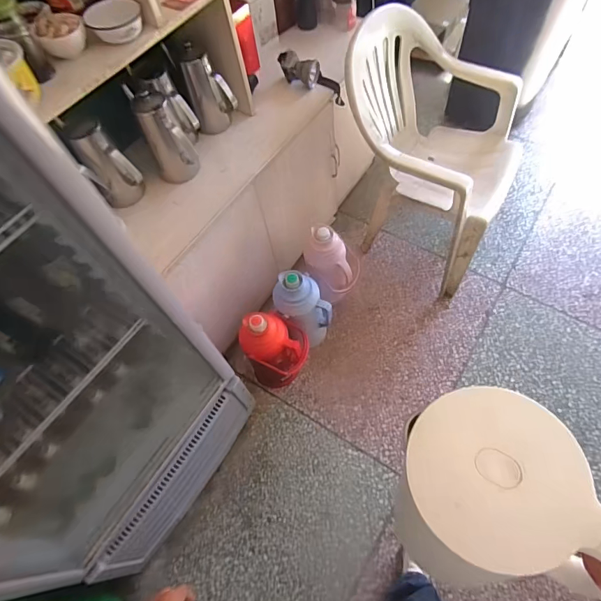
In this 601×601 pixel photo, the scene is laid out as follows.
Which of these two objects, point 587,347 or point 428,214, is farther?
point 428,214

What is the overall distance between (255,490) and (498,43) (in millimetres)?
1945

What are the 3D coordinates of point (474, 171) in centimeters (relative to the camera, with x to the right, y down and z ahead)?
(61.4, -45.3, 139.1)

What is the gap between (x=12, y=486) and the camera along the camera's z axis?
828 millimetres

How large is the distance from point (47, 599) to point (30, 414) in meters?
0.48

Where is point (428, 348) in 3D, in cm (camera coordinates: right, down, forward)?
(46.7, 17.3, 142.8)

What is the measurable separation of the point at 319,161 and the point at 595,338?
1186mm

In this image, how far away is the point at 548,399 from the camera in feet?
4.23

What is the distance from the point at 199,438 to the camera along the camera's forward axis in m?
1.12

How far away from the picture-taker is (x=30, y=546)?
0.90 metres

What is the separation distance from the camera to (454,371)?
139.5 cm

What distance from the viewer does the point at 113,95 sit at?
105.3cm

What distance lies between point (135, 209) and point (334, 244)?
0.58 metres

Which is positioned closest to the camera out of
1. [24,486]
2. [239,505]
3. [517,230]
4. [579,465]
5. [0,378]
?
[579,465]

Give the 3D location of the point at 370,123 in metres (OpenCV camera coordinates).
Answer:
(0.200, -0.493, 1.134)

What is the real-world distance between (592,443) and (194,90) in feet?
5.28

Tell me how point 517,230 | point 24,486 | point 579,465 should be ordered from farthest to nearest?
1. point 517,230
2. point 24,486
3. point 579,465

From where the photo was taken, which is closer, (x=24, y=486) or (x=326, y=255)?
(x=24, y=486)

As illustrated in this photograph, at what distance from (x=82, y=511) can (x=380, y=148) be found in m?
1.18

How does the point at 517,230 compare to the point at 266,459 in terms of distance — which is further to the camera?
the point at 517,230

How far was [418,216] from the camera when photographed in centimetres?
170.8

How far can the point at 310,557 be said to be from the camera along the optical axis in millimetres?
1174

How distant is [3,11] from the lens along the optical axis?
0.77 meters
